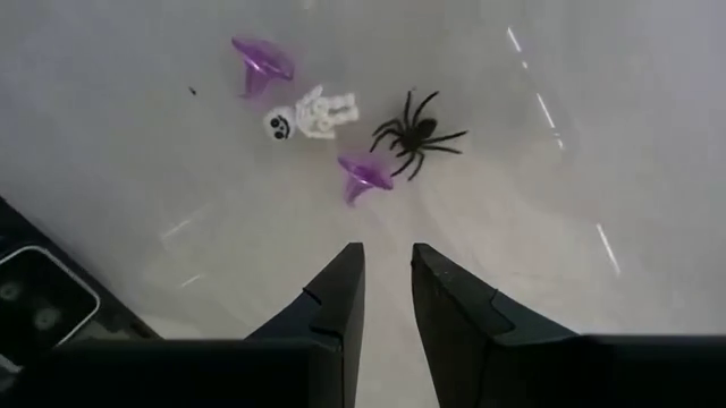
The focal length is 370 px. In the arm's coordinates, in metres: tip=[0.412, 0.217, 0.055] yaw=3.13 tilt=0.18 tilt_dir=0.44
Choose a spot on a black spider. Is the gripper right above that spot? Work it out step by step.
Black spider: pixel (412, 132)
Going straight down, the gripper lands at: (405, 196)
Error right in the picture ≈ 0.001 m
Error up in the picture ≈ 0.028 m
Picture right, in the arm's axes = (cos(yaw), sin(yaw)) = (cos(3.13), sin(3.13)) = (-1.000, 0.012)
Picture up, in the arm's axes = (-sin(yaw), cos(yaw)) = (-0.012, -1.000)
Move = error right × picture right + error up × picture up = 0.001 × (-1.000, 0.012) + 0.028 × (-0.012, -1.000) = (-0.001, -0.028) m
Target = tip + move = (0.412, 0.217) + (-0.001, -0.028) = (0.411, 0.189) m
Distance to move = √((-0.001)² + (-0.028)²) = 0.028 m
Lined up (within 0.02 m)? 0.028 ≥ 0.02, so no
